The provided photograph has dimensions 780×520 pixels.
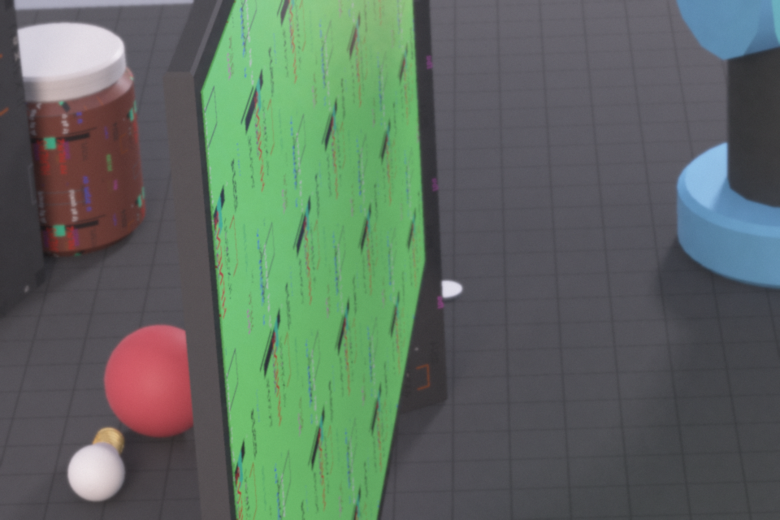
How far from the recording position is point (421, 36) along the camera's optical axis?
4.536 feet

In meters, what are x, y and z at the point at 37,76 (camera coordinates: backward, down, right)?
(-1.583, -0.095, -0.183)

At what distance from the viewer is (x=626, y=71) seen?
5.959 feet

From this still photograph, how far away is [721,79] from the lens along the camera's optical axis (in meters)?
1.80

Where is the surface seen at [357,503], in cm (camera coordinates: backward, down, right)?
(-112.9, 9.0, -1.2)

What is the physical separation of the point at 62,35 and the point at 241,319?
80.2 cm

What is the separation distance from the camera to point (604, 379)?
1.48m

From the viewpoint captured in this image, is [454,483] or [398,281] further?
[454,483]

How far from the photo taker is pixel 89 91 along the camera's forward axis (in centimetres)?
159.2

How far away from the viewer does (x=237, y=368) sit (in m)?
0.85

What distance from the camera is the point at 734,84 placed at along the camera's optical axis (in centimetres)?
155.4

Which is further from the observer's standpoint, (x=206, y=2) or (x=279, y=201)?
(x=279, y=201)

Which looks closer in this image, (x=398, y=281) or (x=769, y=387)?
(x=398, y=281)

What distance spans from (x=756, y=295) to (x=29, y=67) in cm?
39.5

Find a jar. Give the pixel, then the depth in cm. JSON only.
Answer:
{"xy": [81, 137], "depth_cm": 159.6}

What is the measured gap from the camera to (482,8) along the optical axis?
1.92 meters

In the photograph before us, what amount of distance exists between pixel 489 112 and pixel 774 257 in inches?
10.92

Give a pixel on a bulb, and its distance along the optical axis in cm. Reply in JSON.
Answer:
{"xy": [98, 467], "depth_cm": 138.8}

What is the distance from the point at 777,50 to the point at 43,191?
0.39 meters
